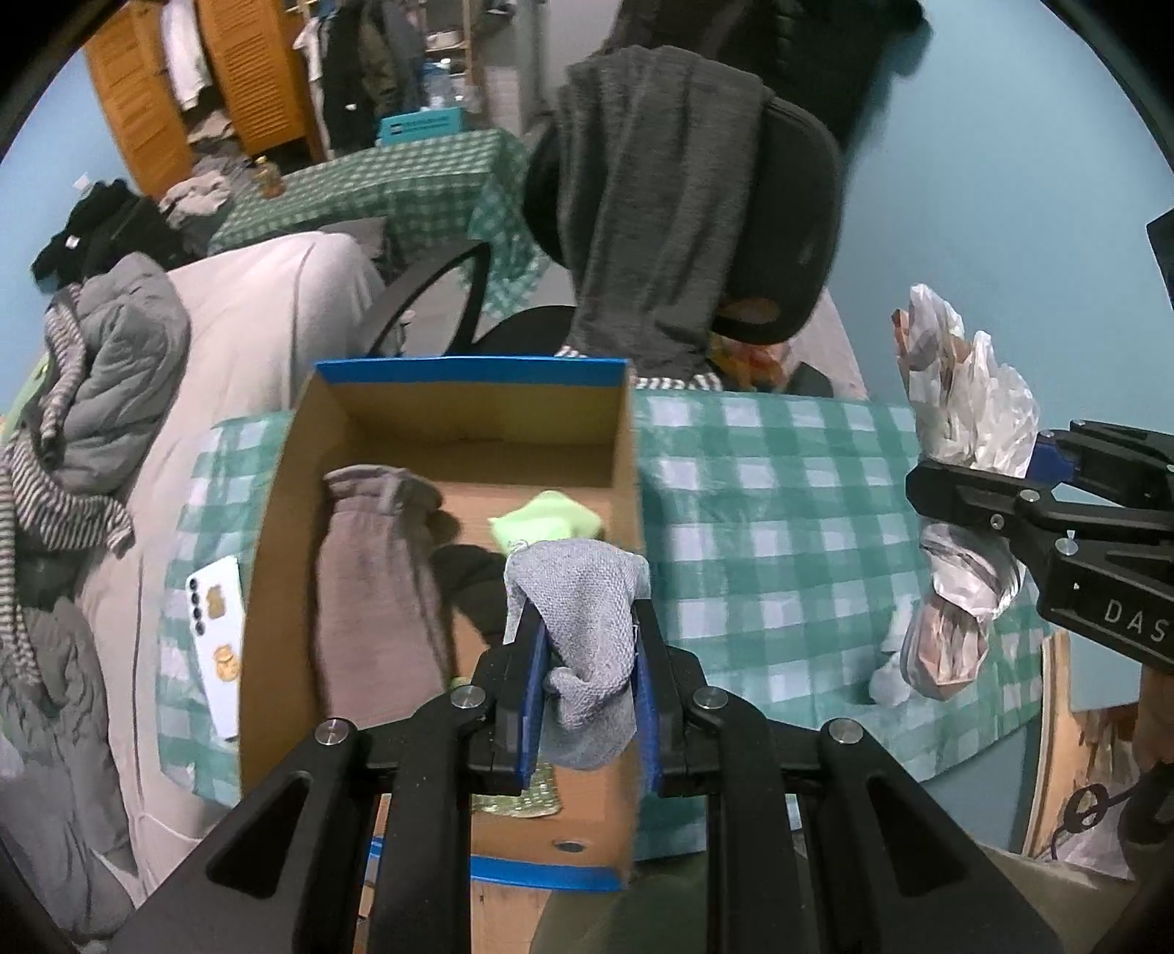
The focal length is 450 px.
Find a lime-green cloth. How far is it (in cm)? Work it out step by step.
Location: (547, 518)
Endpoints: (490, 529), (592, 511)
Size in the image = √((592 - 490)² + (529 - 511)²) = 104 px
Real size ≈ 7.8 cm
Depth = focal length × real size / size in the image = 450 × 7.8 / 104 = 33.8 cm
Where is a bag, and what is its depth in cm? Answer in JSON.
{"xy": [962, 456], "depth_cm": 10.7}
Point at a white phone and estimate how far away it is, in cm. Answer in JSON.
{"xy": [217, 639], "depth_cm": 28.8}
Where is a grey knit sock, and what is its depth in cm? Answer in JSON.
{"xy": [580, 624], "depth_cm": 10.7}
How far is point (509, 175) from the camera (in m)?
1.26
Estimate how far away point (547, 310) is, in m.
0.73
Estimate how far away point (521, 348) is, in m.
0.69
